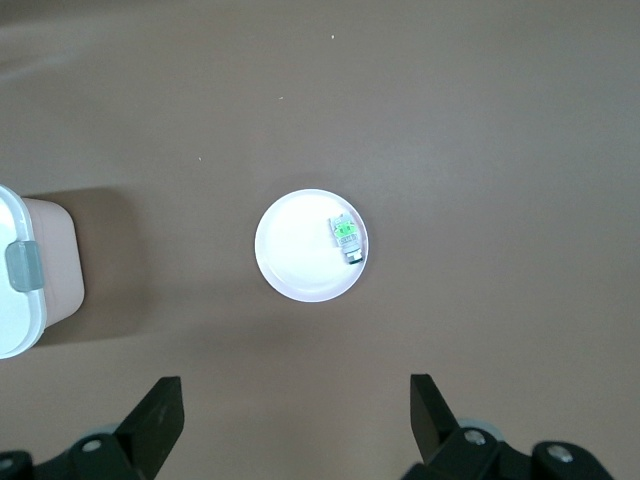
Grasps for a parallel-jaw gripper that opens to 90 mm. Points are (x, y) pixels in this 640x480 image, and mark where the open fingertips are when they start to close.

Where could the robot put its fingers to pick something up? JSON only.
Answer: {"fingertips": [[328, 242], [374, 224]]}

